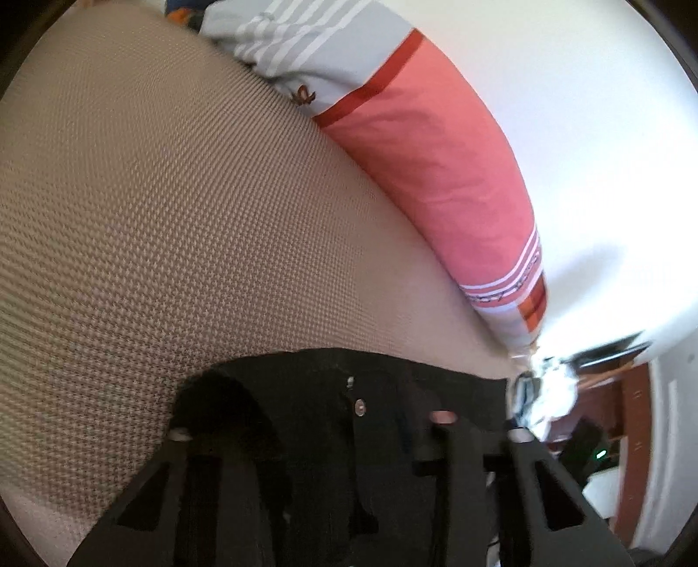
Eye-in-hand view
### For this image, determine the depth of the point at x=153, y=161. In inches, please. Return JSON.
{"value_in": 3.4}

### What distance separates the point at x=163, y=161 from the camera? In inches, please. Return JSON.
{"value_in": 3.5}

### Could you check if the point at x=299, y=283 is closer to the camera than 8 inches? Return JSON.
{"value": true}

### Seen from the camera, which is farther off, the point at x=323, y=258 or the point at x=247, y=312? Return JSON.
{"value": "point at x=323, y=258"}

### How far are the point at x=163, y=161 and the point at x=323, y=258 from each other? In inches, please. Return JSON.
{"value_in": 4.3}

